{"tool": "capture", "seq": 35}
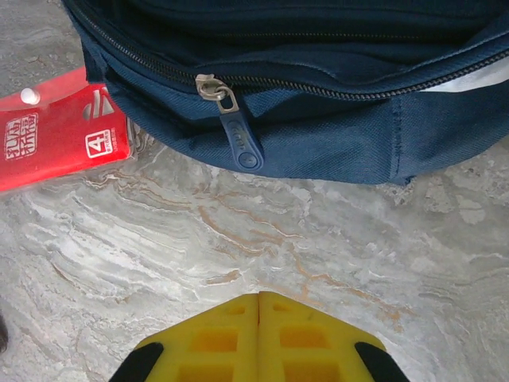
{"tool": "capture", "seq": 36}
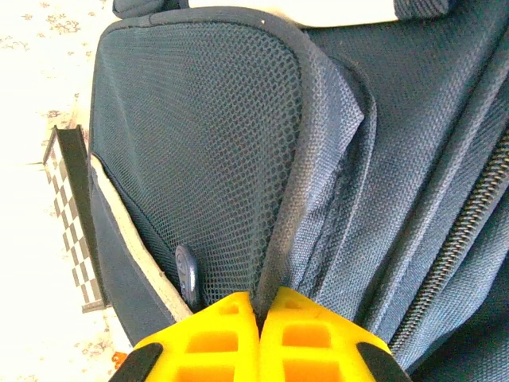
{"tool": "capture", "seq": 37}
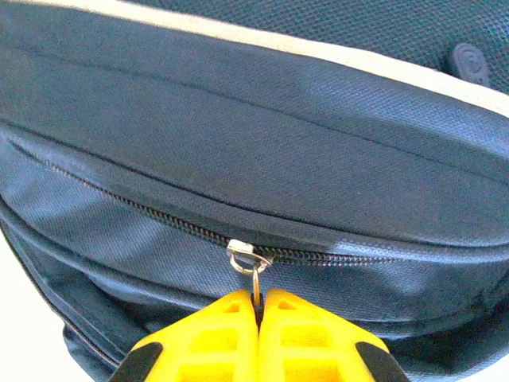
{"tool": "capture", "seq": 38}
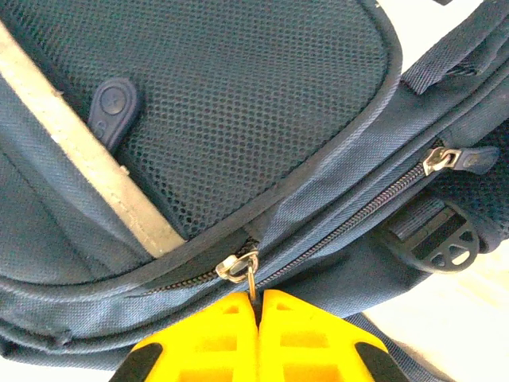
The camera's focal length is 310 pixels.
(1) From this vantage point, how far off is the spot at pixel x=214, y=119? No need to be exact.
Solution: approx. 10cm
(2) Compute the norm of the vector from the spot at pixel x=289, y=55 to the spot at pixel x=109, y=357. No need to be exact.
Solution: approx. 13cm
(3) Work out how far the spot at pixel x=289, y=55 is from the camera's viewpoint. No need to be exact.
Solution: approx. 10cm
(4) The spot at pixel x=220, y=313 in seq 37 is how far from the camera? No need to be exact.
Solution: approx. 8cm
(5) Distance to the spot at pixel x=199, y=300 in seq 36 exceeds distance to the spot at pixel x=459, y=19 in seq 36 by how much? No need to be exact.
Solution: approx. 3cm
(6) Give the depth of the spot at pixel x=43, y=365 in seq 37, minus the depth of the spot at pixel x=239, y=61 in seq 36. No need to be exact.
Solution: 13cm
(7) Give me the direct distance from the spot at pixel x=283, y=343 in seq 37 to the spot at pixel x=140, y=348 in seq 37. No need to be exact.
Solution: approx. 3cm
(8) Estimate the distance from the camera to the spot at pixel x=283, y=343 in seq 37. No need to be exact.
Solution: approx. 7cm
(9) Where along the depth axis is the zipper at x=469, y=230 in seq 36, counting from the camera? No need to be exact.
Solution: approx. 10cm
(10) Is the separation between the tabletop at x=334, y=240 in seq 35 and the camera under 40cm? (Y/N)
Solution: Y
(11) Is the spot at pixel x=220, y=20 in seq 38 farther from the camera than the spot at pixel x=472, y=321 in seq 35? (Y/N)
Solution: N
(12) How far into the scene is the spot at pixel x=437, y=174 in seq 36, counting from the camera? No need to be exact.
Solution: approx. 9cm
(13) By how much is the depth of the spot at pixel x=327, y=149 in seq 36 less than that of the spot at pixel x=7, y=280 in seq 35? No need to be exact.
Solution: 18cm
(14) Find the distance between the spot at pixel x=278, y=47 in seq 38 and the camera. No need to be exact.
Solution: approx. 10cm
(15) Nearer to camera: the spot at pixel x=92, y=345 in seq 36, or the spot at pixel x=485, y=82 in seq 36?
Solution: the spot at pixel x=485, y=82 in seq 36
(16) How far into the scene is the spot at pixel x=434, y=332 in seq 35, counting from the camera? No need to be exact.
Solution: approx. 17cm
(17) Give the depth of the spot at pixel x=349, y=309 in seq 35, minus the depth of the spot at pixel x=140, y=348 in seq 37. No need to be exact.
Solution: 12cm
